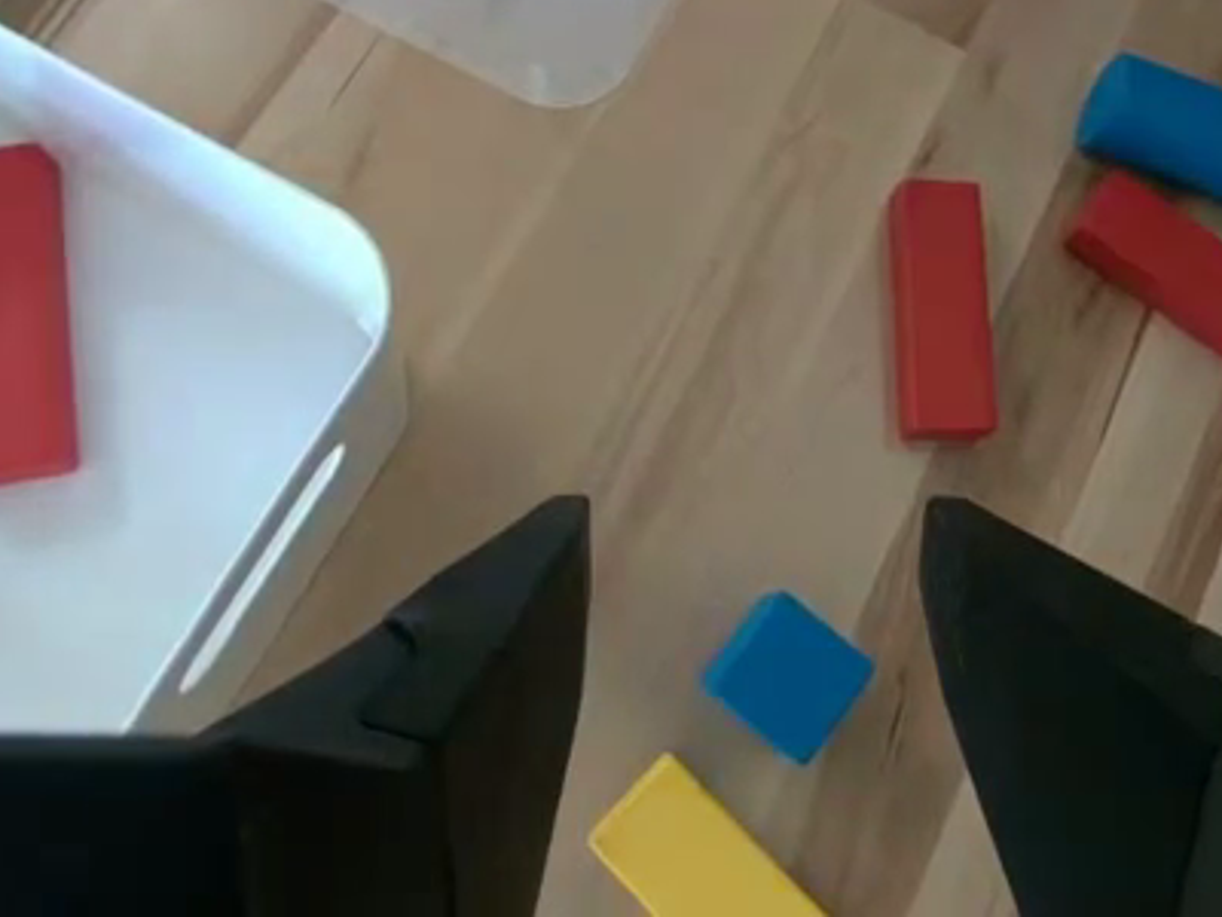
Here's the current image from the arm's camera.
Is the blue block at (786, 673) too big across to fit between gripper fingers set to 5 centimetres? (yes/no)
=> no
To end up at the blue block at (786, 673), should the red block at (1141, 239) be nudged left or right?
=> left
quick one: in the image, would the red block at (1141, 239) go down or up to get to the blue block at (786, 673)?
=> down
